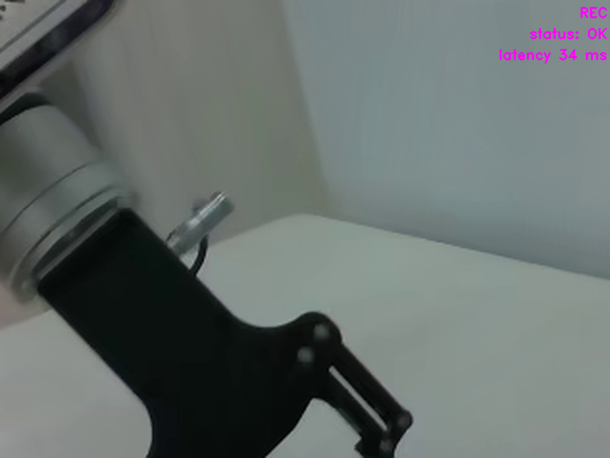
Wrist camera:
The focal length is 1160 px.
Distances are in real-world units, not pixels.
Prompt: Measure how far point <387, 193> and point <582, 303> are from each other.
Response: 25 centimeters

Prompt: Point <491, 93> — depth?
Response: 76 centimeters

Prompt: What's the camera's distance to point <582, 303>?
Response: 69 centimeters

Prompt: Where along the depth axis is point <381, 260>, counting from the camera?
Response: 84 centimeters

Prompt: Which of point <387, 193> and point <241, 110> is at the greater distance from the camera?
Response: point <241, 110>

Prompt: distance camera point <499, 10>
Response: 73 centimeters

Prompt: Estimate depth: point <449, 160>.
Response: 83 centimeters

